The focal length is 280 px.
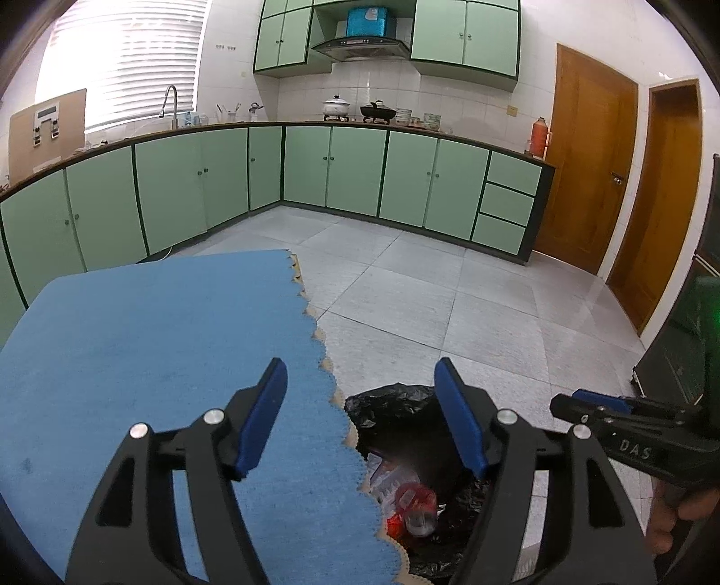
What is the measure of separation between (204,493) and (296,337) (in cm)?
21.7

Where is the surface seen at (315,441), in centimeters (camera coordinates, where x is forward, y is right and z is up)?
(17.5, -3.4, -10.4)

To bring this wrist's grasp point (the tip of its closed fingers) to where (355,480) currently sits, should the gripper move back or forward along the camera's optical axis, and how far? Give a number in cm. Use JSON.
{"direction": "forward", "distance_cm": 2.3}

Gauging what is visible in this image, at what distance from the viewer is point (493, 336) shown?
3.682 feet

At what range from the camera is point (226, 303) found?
0.298 m

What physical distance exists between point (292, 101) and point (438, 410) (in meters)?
3.144

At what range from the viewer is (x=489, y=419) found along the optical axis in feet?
0.245

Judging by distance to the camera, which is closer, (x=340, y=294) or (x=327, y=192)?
(x=340, y=294)

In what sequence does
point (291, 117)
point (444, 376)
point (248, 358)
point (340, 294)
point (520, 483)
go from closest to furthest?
point (520, 483), point (444, 376), point (248, 358), point (340, 294), point (291, 117)

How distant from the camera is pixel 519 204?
1643 mm

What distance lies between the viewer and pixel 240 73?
1794mm

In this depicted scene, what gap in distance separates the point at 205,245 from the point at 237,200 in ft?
1.600

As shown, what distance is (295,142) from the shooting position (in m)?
2.070

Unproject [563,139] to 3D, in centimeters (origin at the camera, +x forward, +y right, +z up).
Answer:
(164.9, 174.5, 135.8)

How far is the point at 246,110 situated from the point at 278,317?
278.1cm

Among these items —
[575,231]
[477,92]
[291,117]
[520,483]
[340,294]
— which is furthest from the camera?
[291,117]

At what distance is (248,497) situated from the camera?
0.132 m

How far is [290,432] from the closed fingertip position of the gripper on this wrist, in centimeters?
9.7

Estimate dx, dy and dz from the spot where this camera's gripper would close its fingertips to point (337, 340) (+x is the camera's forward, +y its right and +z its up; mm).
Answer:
(893, -96, -133)

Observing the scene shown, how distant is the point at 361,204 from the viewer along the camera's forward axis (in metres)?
2.143

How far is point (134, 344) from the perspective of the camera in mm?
221

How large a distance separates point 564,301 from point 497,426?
6.232 ft

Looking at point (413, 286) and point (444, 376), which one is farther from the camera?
point (413, 286)

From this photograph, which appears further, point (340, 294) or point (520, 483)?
point (340, 294)

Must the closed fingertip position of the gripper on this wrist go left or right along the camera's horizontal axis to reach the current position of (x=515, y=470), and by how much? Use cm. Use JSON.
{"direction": "right", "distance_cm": 3.8}

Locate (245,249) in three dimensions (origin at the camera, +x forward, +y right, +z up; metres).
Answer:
(1.590, -0.724, 0.284)

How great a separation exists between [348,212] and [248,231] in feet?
2.726
